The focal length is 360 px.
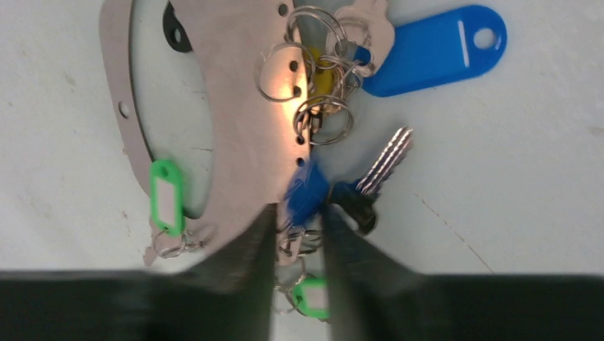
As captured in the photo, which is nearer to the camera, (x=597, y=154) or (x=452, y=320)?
(x=452, y=320)

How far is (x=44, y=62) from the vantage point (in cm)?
20.4

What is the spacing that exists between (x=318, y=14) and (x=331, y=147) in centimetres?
5.1

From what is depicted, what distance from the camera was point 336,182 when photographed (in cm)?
14.8

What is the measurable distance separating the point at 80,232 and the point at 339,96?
8.91 inches

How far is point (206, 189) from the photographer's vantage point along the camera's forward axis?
7.27 inches

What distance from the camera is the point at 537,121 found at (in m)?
0.111

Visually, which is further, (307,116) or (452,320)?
(307,116)

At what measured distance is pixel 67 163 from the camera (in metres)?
0.231

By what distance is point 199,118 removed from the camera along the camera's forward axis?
0.169 metres

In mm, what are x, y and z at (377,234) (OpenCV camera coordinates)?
(32, 27, 151)

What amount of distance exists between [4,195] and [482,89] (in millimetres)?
350

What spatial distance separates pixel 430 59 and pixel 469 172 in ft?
0.139

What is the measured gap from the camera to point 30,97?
0.222 meters

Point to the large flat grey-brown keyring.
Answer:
(238, 71)

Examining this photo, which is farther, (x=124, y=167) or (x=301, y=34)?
(x=124, y=167)

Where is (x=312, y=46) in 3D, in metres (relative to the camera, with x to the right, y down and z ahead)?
(0.004, -0.046, 0.130)

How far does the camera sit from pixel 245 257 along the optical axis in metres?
0.087
